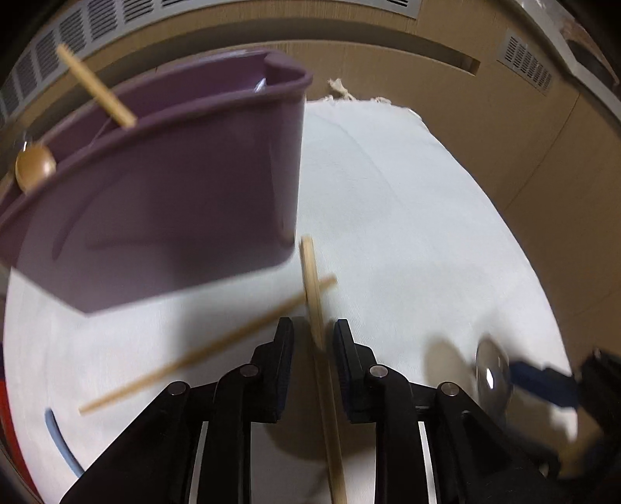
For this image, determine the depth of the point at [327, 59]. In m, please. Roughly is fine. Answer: 0.19 m
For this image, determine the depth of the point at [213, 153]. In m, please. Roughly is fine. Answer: 0.07 m
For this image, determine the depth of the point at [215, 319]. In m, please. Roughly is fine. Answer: 0.12 m
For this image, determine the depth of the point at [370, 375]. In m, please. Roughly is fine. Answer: 0.07 m
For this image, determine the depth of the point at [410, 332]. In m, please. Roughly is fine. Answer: 0.13 m
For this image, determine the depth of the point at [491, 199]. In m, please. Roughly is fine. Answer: 0.61 m
